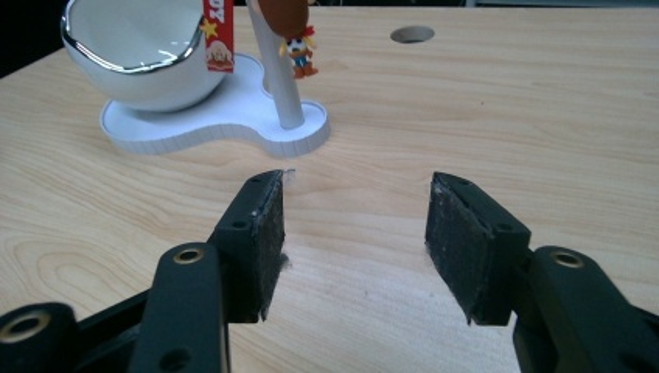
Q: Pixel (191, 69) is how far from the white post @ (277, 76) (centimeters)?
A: 8.6 cm
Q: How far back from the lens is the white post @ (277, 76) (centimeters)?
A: 23.6 cm
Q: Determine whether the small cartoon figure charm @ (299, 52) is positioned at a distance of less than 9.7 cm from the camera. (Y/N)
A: N
